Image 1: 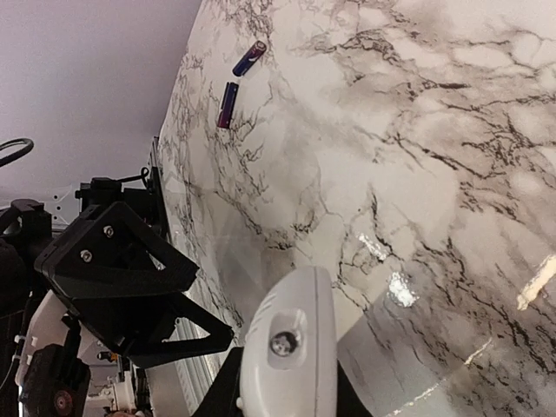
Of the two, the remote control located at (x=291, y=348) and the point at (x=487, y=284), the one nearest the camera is the remote control located at (x=291, y=348).
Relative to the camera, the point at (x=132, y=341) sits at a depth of 18 cm.
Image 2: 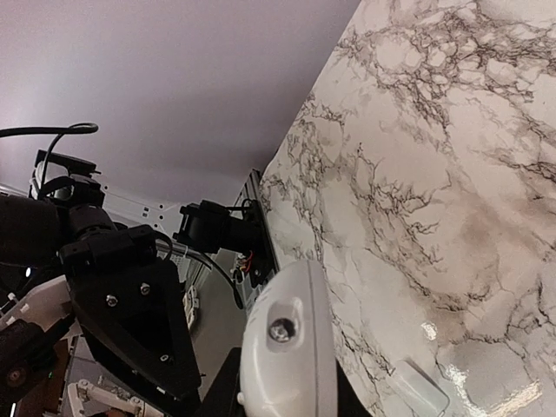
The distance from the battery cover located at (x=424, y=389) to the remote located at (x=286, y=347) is 21 cm.
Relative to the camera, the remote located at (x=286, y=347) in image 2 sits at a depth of 5 cm.
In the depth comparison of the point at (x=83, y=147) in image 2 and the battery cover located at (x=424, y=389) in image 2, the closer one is the battery cover located at (x=424, y=389) in image 2.
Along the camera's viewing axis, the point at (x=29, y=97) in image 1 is 48 cm out.
